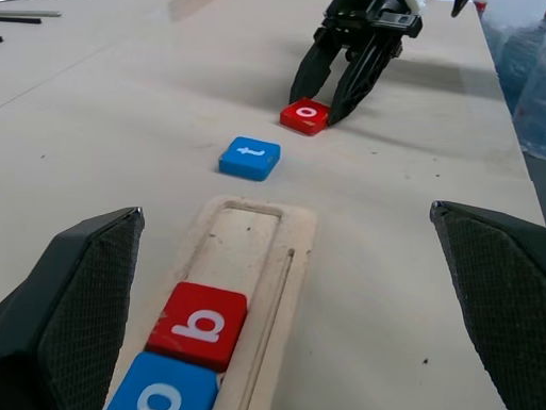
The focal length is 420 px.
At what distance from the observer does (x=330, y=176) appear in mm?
257

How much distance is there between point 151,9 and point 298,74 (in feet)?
1.065

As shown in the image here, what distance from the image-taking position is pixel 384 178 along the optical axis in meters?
0.256

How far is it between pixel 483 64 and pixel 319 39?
18.2 centimetres

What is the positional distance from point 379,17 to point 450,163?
116 mm

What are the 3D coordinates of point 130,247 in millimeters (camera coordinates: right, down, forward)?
(-32, 10, 93)

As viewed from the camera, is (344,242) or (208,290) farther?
(344,242)

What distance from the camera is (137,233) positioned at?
0.099 metres

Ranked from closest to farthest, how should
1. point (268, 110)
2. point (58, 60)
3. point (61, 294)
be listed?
point (61, 294), point (268, 110), point (58, 60)

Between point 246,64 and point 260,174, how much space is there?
0.619ft

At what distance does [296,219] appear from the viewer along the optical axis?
222mm

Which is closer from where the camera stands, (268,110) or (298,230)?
(298,230)

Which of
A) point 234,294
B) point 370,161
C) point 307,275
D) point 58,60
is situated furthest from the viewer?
point 58,60

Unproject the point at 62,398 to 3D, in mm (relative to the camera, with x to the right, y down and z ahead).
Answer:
(-32, 29, 62)

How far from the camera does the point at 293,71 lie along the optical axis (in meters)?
0.382

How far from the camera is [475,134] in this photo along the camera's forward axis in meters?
0.301

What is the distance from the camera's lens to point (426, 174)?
0.261m

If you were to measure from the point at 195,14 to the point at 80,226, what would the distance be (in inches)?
20.31

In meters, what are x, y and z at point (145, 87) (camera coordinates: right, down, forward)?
(-0.108, -0.099, 0.351)

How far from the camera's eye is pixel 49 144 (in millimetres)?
277

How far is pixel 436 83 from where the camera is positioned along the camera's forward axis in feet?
1.211

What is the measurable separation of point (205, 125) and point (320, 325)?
0.181 metres
